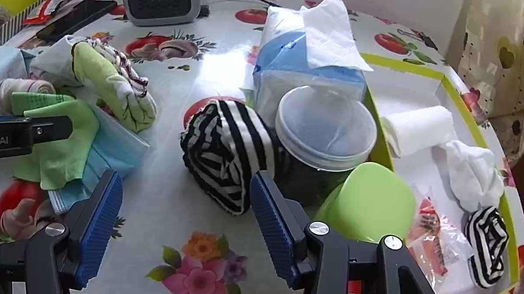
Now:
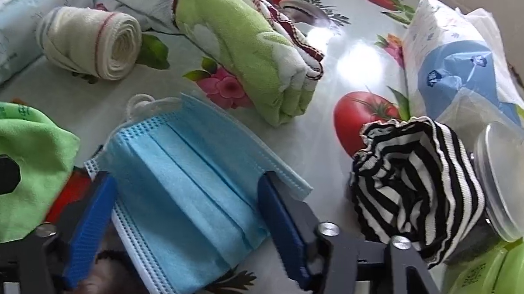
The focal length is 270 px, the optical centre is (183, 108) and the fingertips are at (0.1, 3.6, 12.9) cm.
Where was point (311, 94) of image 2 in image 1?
[151, 106]
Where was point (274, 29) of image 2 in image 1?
[118, 72]
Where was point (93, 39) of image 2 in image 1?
[24, 100]
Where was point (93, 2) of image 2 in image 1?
[26, 72]
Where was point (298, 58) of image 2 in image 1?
[127, 87]
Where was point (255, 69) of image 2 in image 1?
[110, 99]
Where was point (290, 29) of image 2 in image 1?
[128, 69]
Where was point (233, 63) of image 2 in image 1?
[103, 98]
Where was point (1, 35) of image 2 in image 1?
out of view
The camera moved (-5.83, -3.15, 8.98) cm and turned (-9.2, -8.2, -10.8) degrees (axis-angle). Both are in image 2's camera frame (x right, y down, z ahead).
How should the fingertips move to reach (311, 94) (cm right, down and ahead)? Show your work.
In image 1: (151, 106)
Lens distortion: too large to triangulate
Depth by eye ≈ 12.9 cm
Right of the camera ≈ 6.7 cm
Down from the camera ≈ -0.7 cm
From the fingertips = (right, down, depth) − fingertips = (6.7, -0.7, 12.9) − (0.1, 3.6, 12.9) = (6.6, -4.3, 0.0) cm
If I closed now, would that point be between the fingertips? no
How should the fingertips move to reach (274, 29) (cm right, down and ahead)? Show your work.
In image 1: (118, 72)
Lens distortion: too large to triangulate
Depth by eye ≈ 12.8 cm
Right of the camera ≈ 4.6 cm
Down from the camera ≈ -4.0 cm
From the fingertips = (right, down, depth) − fingertips = (4.6, -4.0, 12.8) − (0.1, 3.6, 12.9) = (4.5, -7.6, -0.1) cm
If I closed now, would that point be between the fingertips? no
